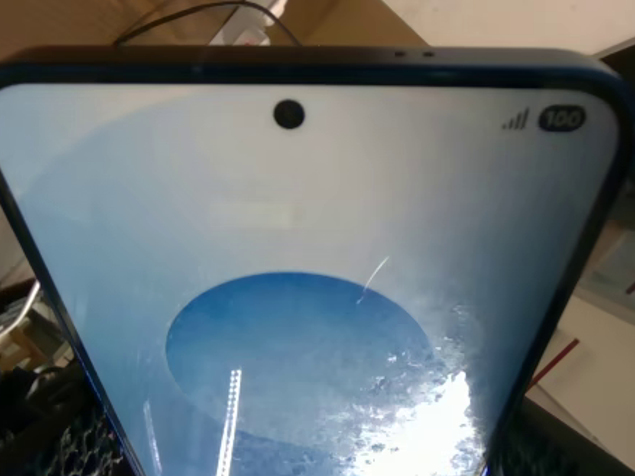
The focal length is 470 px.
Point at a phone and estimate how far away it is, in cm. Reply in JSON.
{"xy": [307, 214], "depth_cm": 5.8}
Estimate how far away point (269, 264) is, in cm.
6.2
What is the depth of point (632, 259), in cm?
287.9
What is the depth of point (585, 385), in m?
2.792
